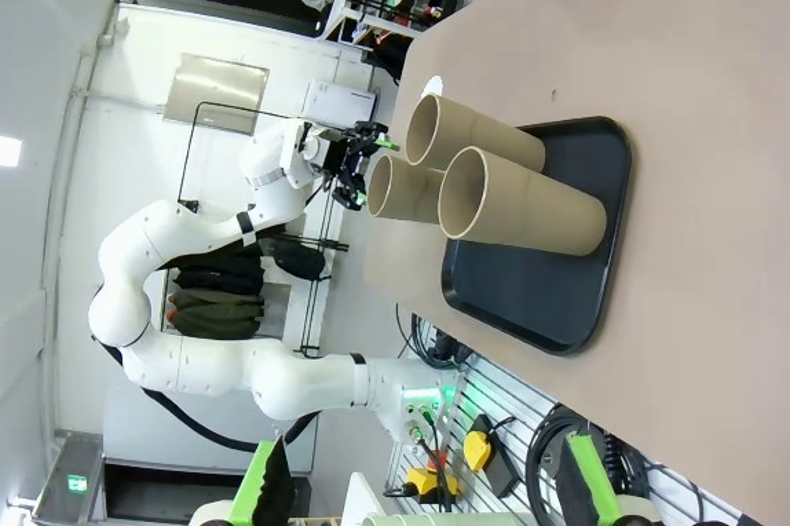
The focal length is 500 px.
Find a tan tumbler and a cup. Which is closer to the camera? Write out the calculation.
Tan tumbler: pixel (496, 201), depth ~ 41.2 cm
Cup: pixel (403, 190), depth ~ 62.3 cm
Compare the depths: 41.2 < 62.3
Closer to the camera: tan tumbler
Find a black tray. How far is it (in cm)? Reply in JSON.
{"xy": [541, 298], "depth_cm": 57.1}
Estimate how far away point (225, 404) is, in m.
4.20
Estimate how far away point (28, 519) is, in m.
2.65
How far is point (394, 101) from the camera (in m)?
3.89
